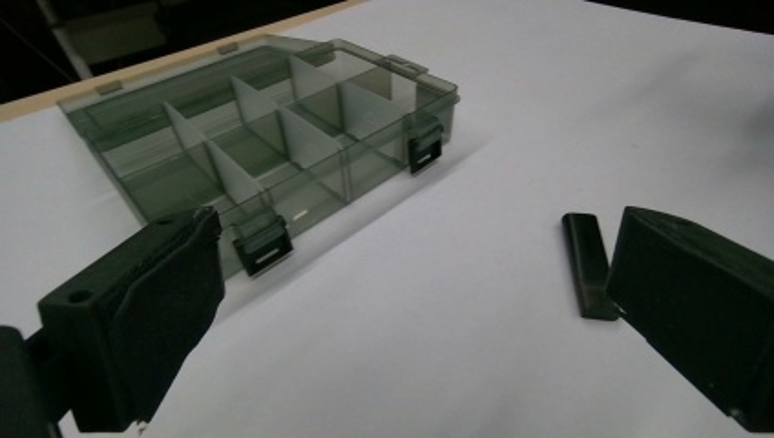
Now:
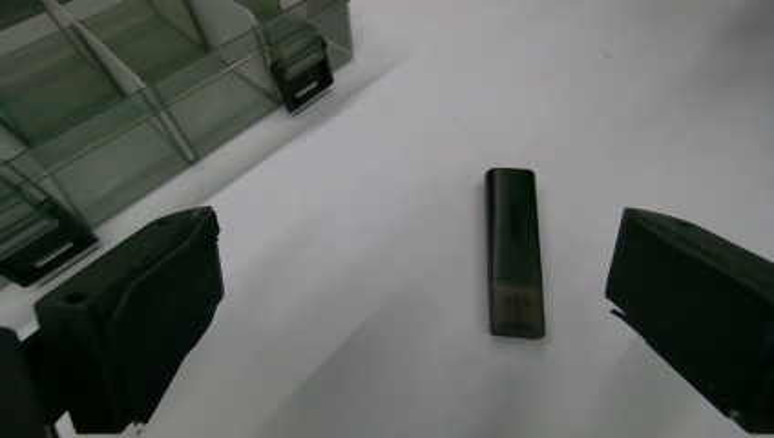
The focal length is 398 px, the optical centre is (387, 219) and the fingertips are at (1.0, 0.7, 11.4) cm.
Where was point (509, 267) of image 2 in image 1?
[589, 273]
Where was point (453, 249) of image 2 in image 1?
[546, 265]
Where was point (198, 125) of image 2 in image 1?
[355, 178]
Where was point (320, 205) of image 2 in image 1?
[444, 234]
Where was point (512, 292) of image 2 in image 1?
[593, 289]
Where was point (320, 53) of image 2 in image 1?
[438, 135]
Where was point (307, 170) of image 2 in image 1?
[430, 212]
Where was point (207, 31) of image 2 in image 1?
[348, 119]
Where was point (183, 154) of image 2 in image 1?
[343, 197]
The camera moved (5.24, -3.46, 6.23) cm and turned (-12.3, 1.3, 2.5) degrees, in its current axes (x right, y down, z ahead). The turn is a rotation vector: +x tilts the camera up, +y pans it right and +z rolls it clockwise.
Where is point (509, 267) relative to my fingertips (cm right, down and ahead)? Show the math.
In image 1: (589, 273)
Lens distortion: small
Corrected for the turn = (589, 273) rotated by (12.3, -1.3, -2.5) degrees = (577, 179)
Shift in y = 179 - 267 = -88 px
Pixels from centre = 179 - 219 = -40 px
Depth = (focal length × move down - pixels from centre × move ahead) / shift = (398 × (-3.46) - (-40) × 6.23) / (-88) = (-1377.08 - (-249.2)) / (-88) = -1127.88 / (-88) = 12.8 cm
Right of the camera = (x - centre x) × depth / focal length = (509 - 387) × 12.8 / 398 = 3.9 cm
Down from the camera = (y - centre y) × depth / focal length = (267 - 219) × 12.8 / 398 = 1.5 cm
Offset = (right, down, depth) - fingertips = (3.9, 1.5, 12.8) - (1.0, 0.7, 11.4) = (2.9, 0.8, 1.4) cm
Between the fingers? maybe
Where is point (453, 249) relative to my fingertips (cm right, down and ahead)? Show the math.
In image 1: (546, 265)
Lens distortion: small
Corrected for the turn = (546, 265) rotated by (12.3, -1.3, -2.5) degrees = (536, 172)
Shift in x = 536 - 453 = 83 px
Pixels from centre = 536 - 387 = 149 px
Depth = (focal length × move right - pixels from centre × move ahead) / shift = (398 × 5.24 - 149 × 6.23) / 83 = (2085.52 - 928.27) / 83 = 1157.25 / 83 = 13.9 cm
Right of the camera = (x - centre x) × depth / focal length = (453 - 387) × 13.9 / 398 = 2.3 cm
Down from the camera = (y - centre y) × depth / focal length = (249 - 219) × 13.9 / 398 = 1.0 cm
Offset = (right, down, depth) - fingertips = (2.3, 1.0, 13.9) - (1.0, 0.7, 11.4) = (1.3, 0.3, 2.5) cm
Between the fingers? no
